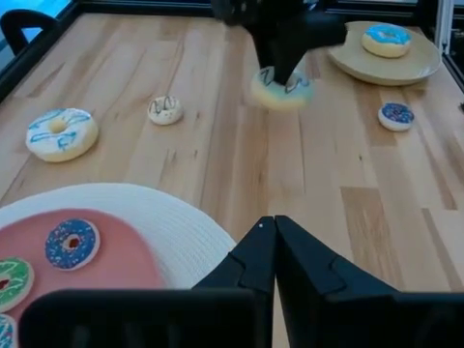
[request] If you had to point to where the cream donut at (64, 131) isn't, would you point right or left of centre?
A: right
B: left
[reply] A
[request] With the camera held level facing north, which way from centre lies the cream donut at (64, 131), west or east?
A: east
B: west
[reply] B
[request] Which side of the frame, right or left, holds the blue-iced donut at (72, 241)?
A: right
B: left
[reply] B
